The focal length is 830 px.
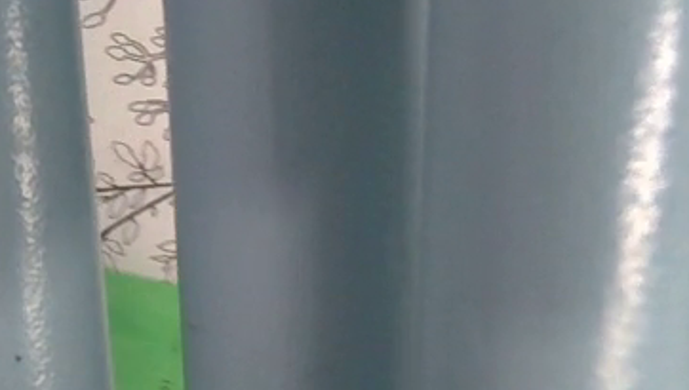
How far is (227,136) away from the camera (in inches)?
2.42

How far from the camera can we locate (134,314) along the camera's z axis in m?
0.176

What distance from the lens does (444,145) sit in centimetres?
5.1

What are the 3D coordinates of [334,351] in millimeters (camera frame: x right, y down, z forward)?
(-1, 12, 63)

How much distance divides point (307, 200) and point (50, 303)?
0.022 metres

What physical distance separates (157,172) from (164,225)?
1.2cm

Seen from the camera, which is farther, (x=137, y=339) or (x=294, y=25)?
(x=137, y=339)

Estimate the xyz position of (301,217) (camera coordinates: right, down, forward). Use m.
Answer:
(-0.003, 0.002, 0.061)

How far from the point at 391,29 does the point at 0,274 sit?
35 millimetres

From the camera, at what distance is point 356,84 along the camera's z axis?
0.061 meters

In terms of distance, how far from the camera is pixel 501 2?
0.159ft

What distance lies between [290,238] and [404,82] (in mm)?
14

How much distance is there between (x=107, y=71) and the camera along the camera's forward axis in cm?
18.6

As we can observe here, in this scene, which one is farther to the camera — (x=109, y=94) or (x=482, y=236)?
(x=109, y=94)

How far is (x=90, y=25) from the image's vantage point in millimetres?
187

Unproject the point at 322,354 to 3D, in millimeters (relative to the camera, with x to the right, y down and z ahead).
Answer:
(-2, 12, 63)

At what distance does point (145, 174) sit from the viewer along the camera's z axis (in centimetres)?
18.5

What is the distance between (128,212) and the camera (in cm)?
18.2

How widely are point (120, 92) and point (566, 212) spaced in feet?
0.505

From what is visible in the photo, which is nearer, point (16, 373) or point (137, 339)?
point (16, 373)
